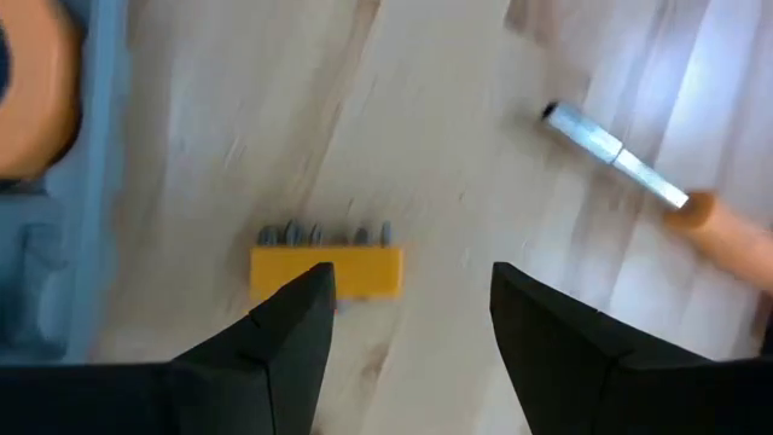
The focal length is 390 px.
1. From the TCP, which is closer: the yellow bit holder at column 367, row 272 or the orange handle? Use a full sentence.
Comparing the yellow bit holder with the orange handle, the fingertips are nearer to the yellow bit holder.
